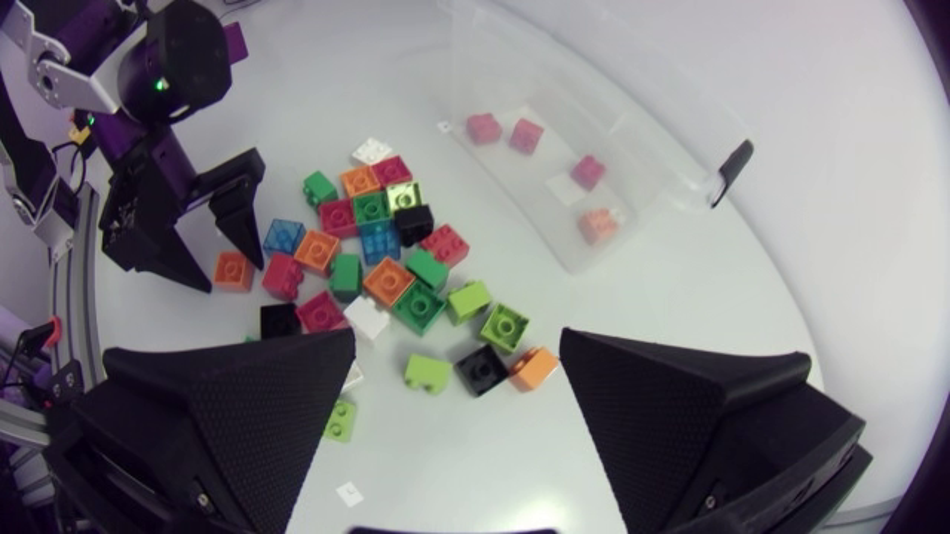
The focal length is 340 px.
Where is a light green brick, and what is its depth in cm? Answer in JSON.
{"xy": [469, 298], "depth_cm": 26.2}
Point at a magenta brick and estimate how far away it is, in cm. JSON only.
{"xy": [483, 126], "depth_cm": 32.5}
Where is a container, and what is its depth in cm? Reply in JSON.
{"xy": [555, 67], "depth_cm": 19.1}
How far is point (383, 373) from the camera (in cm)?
25.4
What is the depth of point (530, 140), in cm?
27.1
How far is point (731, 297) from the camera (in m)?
0.343
